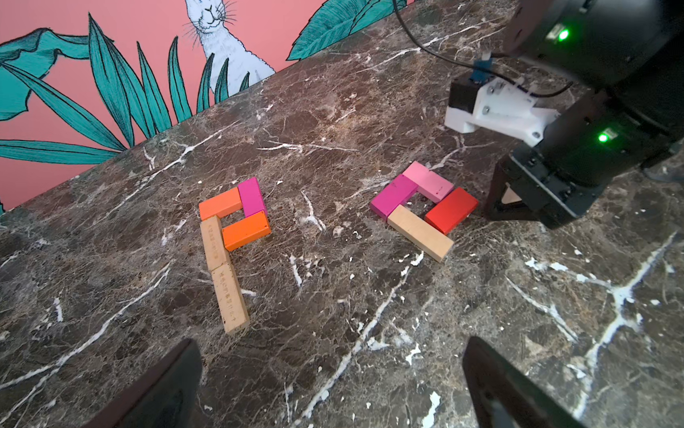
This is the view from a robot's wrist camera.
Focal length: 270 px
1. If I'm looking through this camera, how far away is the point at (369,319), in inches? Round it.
Approximately 12 inches.
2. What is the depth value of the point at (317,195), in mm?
The camera is 384 millimeters from the point at (317,195).
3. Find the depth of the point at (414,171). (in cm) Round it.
Close to 37 centimeters.
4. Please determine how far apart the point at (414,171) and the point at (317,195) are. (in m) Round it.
Close to 0.14 meters.
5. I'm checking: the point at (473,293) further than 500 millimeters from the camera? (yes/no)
No
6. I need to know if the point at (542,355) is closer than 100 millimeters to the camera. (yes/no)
No
